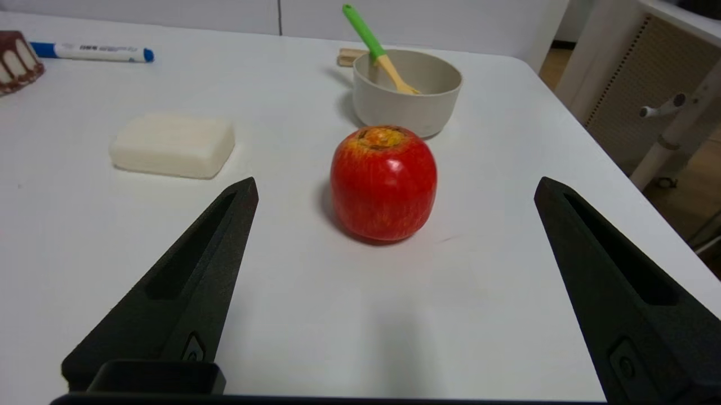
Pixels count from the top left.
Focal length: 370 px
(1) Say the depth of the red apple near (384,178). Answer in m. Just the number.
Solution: 0.233
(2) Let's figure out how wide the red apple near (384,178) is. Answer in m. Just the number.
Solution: 0.072
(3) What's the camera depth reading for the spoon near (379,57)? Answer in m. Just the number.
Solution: 0.398
